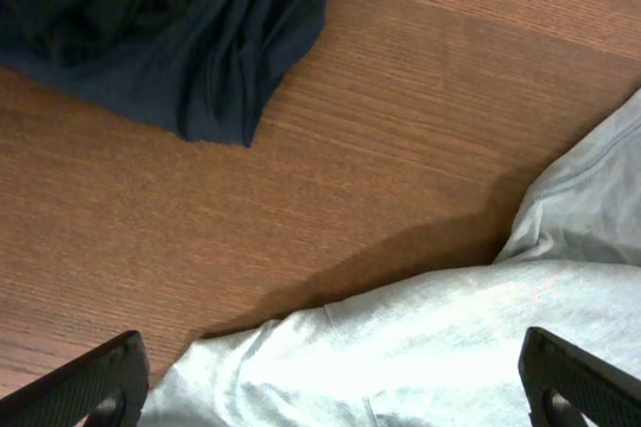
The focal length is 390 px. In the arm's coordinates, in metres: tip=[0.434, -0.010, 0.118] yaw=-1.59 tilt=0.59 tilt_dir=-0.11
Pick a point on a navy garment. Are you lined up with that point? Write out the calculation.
Navy garment: pixel (182, 63)
Where the gripper would land: (321, 301)
Offset right in the image: about -0.073 m
Offset up in the image: about 0.122 m
Image right, in the arm's axes = (cos(yaw), sin(yaw)) = (cos(-1.59), sin(-1.59)) = (-0.019, -1.000)
Image up, in the arm's axes = (-sin(yaw), cos(yaw)) = (1.000, -0.019)
Move = offset right * image right + offset up * image up = -0.073 * (-0.019, -1.000) + 0.122 * (1.000, -0.019) = (0.123, 0.071) m
Target = tip + move = (0.434, -0.010) + (0.123, 0.071) = (0.557, 0.061) m
Distance to move = sqrt(0.123^2 + 0.071^2) = 0.142 m
Lined up (within 0.02 m)? 0.142 >= 0.02, so no
